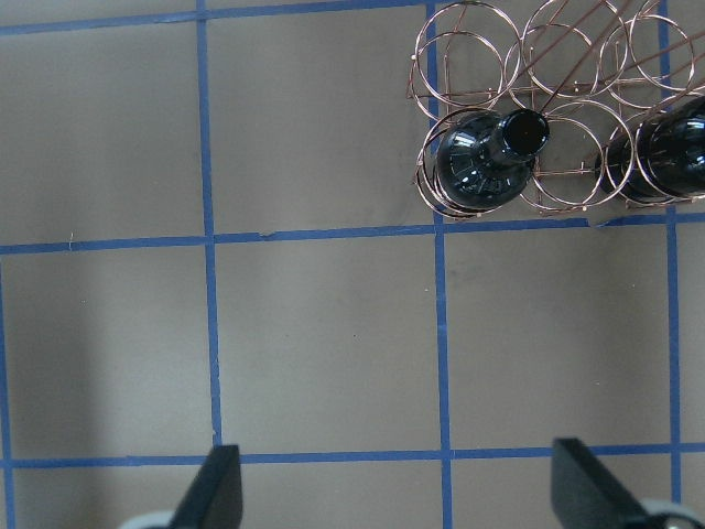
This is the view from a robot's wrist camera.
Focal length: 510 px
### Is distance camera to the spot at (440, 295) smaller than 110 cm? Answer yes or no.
Yes

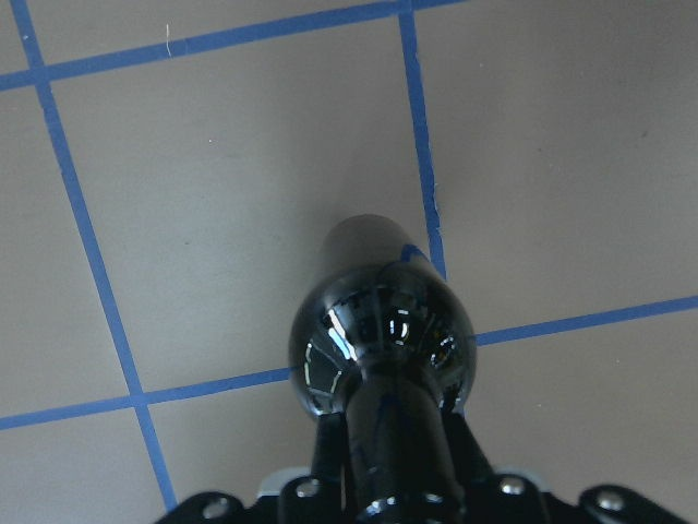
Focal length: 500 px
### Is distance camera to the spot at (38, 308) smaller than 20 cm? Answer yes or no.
No

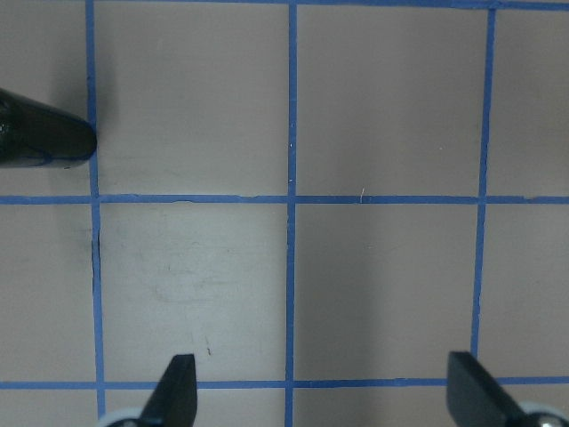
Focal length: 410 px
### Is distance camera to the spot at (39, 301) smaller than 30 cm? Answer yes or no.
No

